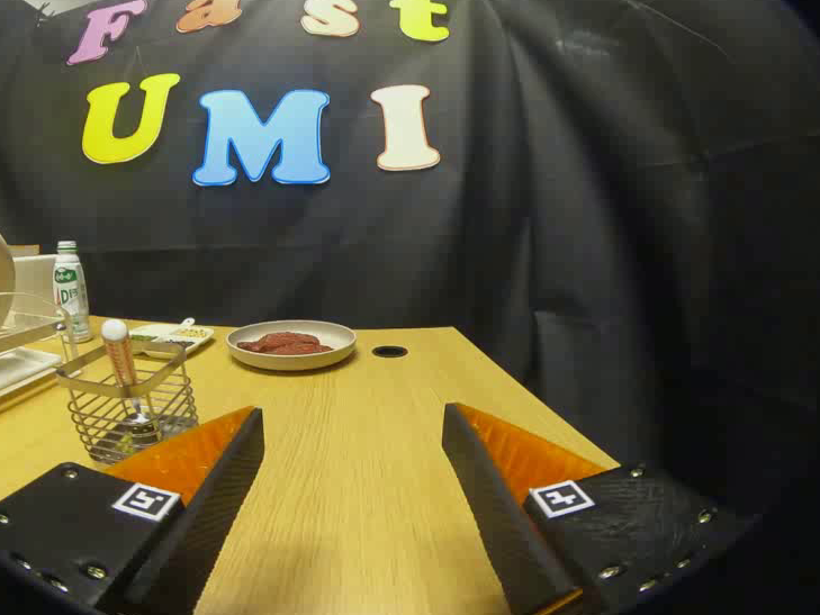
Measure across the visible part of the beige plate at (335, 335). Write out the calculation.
True span ≈ 19.0 cm
Edges: (227, 345), (354, 345)
Span in the image = 354 - 227 = 127 px
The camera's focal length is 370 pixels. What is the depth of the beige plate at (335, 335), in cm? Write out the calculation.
Depth = focal length × true span / span in the image = 370 × 19.0 / 127 = 55.4 cm
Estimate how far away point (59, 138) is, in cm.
75.7
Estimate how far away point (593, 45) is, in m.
0.559
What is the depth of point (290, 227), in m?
0.856
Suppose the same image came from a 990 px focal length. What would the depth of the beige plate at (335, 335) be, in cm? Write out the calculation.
Depth = focal length × true span / span in the image = 990 × 19.0 / 127 = 148.1 cm
